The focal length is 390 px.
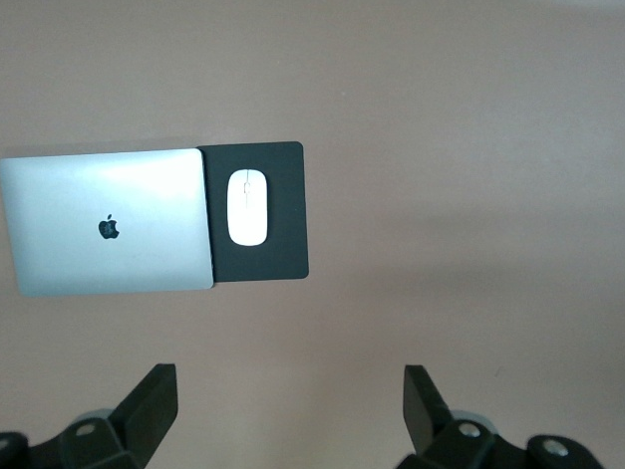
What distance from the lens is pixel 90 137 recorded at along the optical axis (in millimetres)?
570

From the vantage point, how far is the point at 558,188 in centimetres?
58.2

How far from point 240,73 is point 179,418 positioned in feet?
1.82

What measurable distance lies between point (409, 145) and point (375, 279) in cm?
20.8

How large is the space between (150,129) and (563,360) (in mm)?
744

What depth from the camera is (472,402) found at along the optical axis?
63.0cm

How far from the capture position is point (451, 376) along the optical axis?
0.62 metres

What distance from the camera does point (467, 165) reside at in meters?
0.58

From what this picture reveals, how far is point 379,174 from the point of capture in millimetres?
579

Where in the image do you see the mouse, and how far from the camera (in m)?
(248, 205), 0.572 m

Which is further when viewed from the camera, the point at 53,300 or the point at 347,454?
the point at 347,454

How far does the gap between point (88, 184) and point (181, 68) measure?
0.22 meters

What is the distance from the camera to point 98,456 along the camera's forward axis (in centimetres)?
9.0

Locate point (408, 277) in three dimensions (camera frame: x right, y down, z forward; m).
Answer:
(0.149, 0.067, 0.601)

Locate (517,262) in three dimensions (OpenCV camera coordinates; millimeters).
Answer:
(321, 44, 598)

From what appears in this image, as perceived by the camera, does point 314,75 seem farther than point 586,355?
No

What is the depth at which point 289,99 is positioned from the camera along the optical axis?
564mm

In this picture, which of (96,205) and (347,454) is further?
(347,454)
